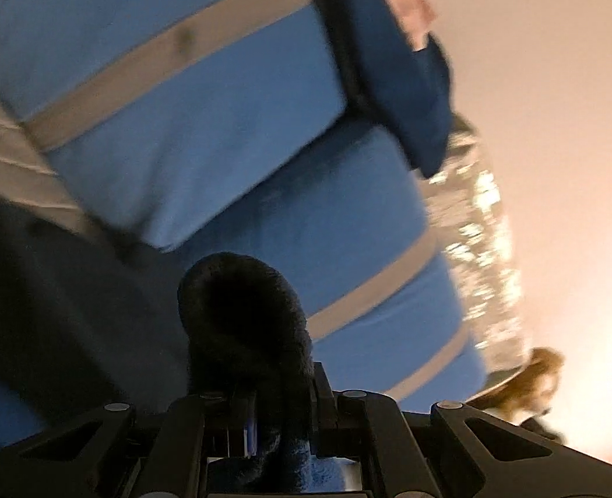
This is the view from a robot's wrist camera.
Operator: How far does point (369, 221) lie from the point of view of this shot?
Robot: Depth: 0.50 m.
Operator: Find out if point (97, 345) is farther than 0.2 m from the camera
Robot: Yes
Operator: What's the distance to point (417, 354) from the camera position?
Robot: The camera is 0.61 m from point (417, 354).
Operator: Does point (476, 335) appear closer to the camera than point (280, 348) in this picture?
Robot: No
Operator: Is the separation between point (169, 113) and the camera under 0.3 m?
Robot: No
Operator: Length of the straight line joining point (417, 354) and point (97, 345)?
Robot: Roughly 0.46 m in a straight line.
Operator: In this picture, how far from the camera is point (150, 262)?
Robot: I'd estimate 0.38 m.
